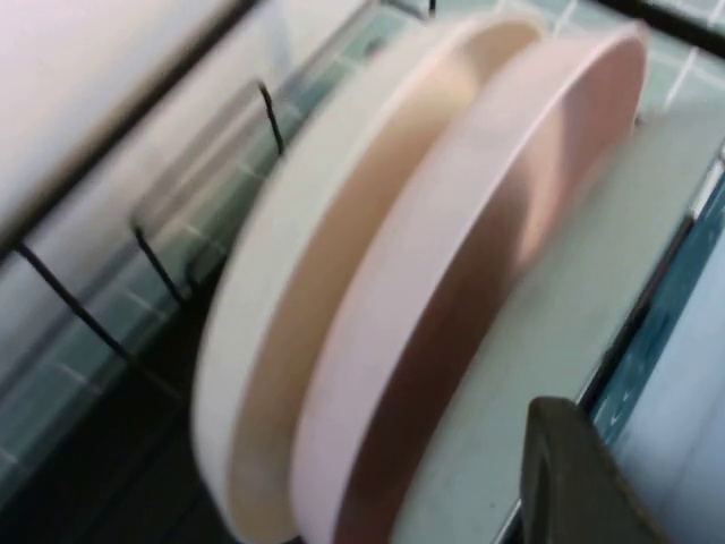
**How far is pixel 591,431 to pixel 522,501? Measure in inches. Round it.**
1 in

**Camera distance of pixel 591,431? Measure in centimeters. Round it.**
10 cm

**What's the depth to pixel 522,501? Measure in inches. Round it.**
5 in

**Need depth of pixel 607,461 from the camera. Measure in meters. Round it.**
0.09 m

